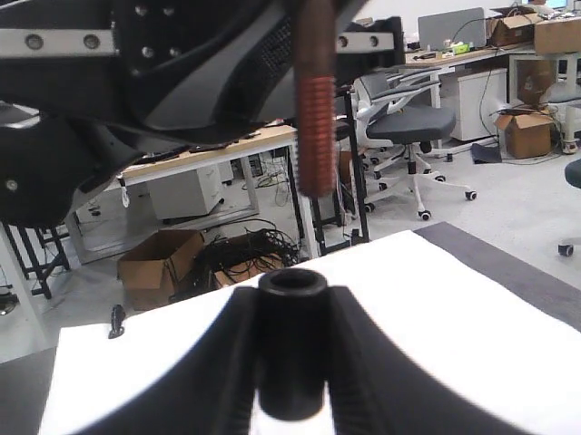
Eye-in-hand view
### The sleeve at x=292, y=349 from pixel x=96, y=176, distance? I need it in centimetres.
17.0 cm

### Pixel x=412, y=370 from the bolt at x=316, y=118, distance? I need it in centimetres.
5.3 cm

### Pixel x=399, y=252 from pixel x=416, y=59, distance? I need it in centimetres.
315.7 cm

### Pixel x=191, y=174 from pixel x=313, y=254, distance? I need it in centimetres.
123.2 cm

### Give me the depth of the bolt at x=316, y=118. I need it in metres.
0.095 m

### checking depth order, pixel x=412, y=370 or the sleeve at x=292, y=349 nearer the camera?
pixel x=412, y=370

